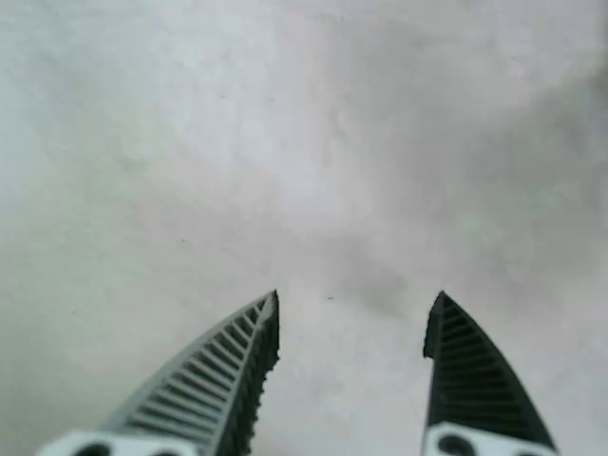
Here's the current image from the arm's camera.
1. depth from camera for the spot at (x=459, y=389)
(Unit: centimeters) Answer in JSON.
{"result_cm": 8.9}
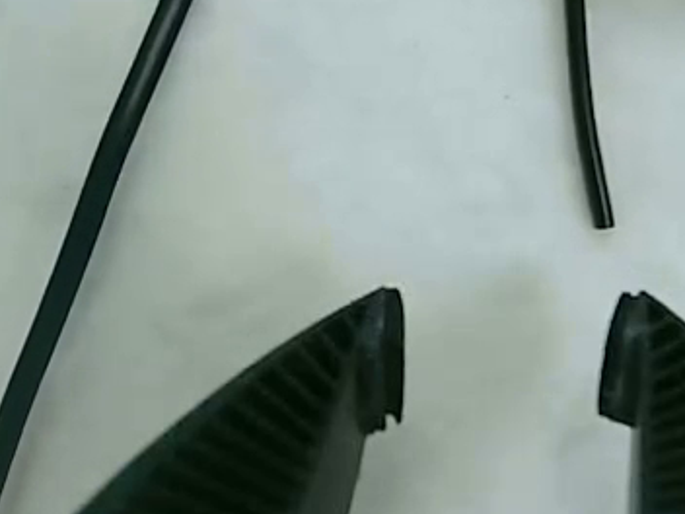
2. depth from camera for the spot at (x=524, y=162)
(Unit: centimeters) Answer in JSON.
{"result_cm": 14.9}
